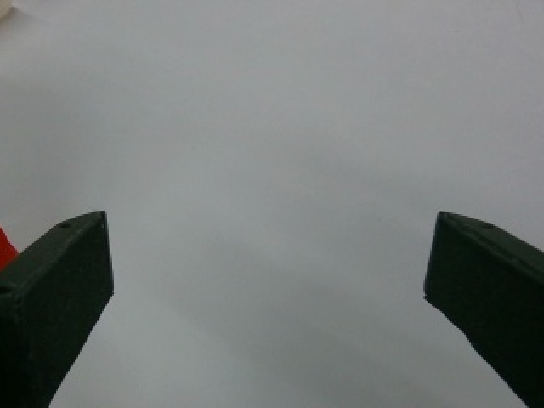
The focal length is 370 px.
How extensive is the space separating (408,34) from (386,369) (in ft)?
0.765

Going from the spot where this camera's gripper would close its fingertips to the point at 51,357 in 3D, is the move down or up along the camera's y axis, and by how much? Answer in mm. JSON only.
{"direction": "down", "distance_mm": 22}

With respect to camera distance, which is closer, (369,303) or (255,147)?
(369,303)

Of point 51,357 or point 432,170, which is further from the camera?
point 432,170

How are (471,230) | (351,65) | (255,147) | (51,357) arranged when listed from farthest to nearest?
(351,65), (255,147), (471,230), (51,357)

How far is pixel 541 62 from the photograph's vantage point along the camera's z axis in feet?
0.843

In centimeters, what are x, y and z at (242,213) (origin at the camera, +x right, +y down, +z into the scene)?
(-1.5, 0.5, 18.6)

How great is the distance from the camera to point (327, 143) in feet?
0.702

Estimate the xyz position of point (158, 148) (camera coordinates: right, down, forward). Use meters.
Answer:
(-0.067, -0.032, 0.212)

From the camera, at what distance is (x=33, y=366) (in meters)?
0.059

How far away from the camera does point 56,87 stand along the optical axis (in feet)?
0.805

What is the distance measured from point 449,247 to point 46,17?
0.358 m

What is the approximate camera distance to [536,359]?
7.1 cm

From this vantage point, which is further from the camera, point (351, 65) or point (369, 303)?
point (351, 65)

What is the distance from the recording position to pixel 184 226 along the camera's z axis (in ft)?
0.594

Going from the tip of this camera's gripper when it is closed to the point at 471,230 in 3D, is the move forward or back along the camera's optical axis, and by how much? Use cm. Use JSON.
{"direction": "back", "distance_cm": 2.6}

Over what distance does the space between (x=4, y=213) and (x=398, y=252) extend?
0.202m

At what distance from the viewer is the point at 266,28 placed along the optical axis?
28.3cm

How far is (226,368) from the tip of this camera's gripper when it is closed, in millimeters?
68

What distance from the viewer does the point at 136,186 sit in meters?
0.196

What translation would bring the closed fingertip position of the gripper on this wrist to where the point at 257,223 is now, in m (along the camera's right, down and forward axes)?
(-0.006, 0.003, 0.070)

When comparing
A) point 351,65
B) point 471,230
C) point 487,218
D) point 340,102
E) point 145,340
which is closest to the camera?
point 471,230

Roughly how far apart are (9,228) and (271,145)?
14.7cm

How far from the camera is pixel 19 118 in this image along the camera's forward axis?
0.228 meters

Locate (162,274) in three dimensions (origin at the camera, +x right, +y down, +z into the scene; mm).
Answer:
(-51, 33, 167)

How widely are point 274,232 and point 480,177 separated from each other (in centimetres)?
11.1

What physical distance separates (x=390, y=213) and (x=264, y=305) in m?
0.078
